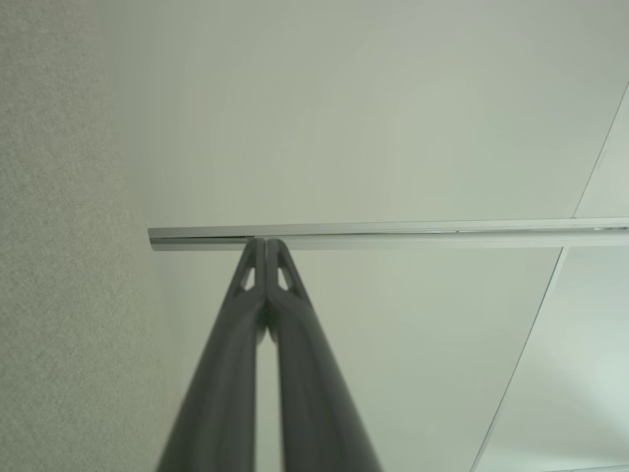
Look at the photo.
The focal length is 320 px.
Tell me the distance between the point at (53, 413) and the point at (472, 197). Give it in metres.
0.806 metres
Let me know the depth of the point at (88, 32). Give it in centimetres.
26.3 centimetres
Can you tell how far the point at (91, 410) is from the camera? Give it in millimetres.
243 millimetres
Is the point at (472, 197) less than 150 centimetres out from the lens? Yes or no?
yes
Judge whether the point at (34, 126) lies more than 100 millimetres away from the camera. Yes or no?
yes
